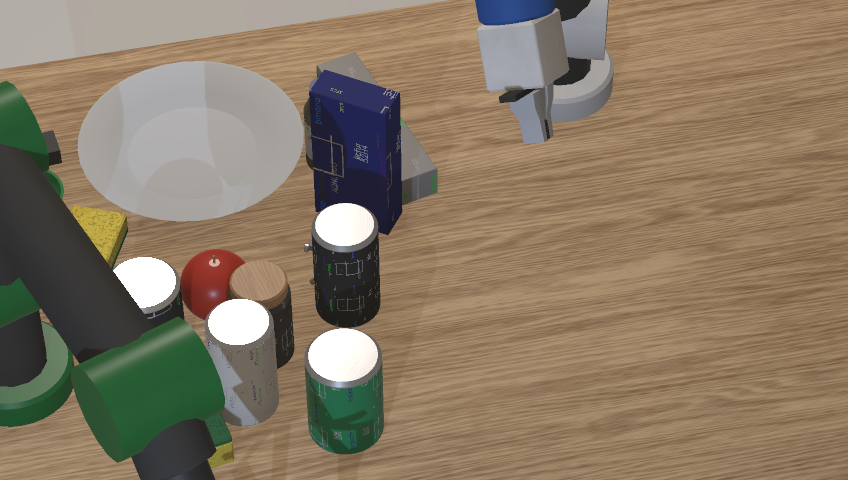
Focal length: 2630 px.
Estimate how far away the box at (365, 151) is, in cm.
275.0
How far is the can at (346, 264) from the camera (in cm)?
259.0
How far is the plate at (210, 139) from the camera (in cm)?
281.7
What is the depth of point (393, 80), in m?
2.90
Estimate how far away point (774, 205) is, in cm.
277.4
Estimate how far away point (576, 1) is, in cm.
275.5
